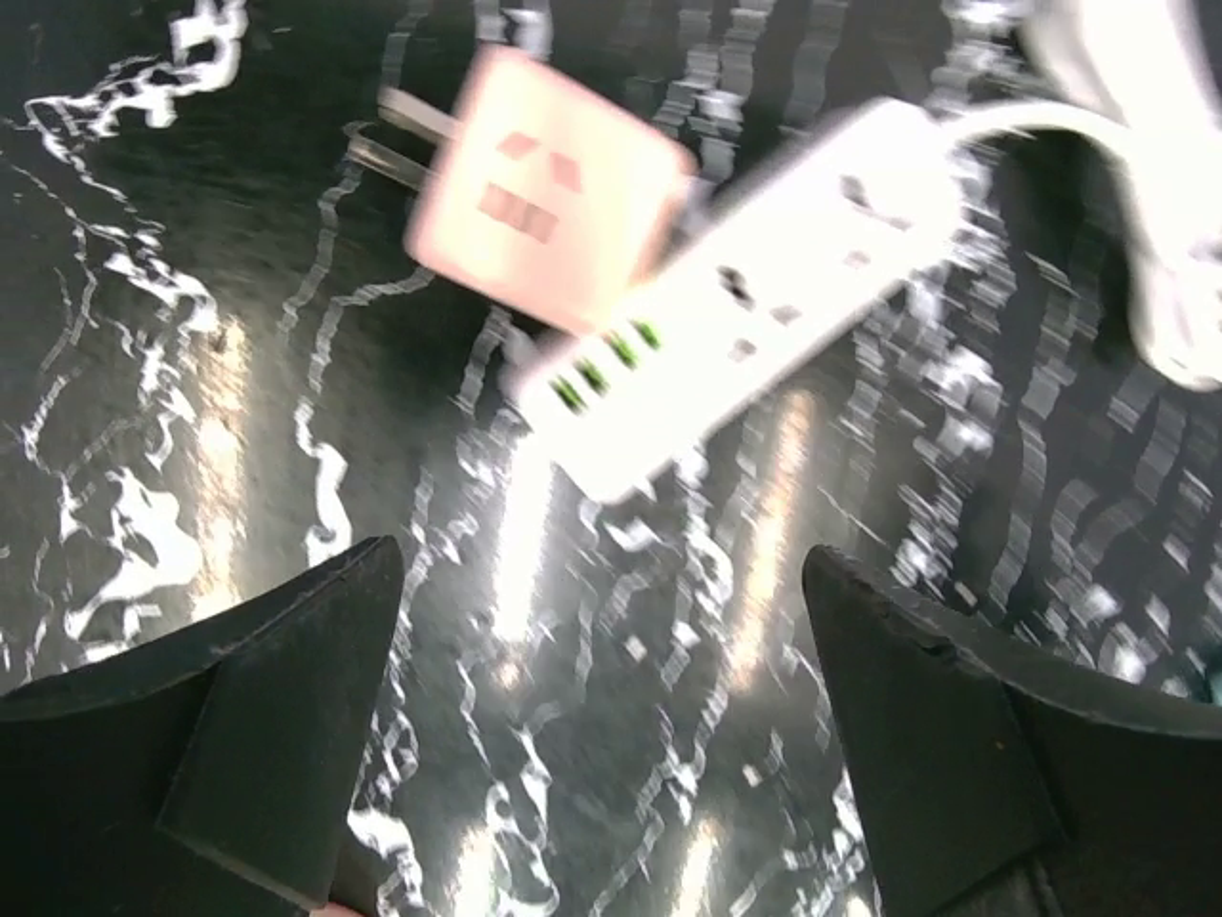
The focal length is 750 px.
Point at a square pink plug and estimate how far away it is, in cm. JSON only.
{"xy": [545, 188], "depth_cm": 18.6}
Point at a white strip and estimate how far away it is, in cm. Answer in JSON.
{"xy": [764, 287], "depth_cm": 23.7}
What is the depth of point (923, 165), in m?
0.240
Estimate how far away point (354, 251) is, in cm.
23.0
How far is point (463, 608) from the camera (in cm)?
27.2
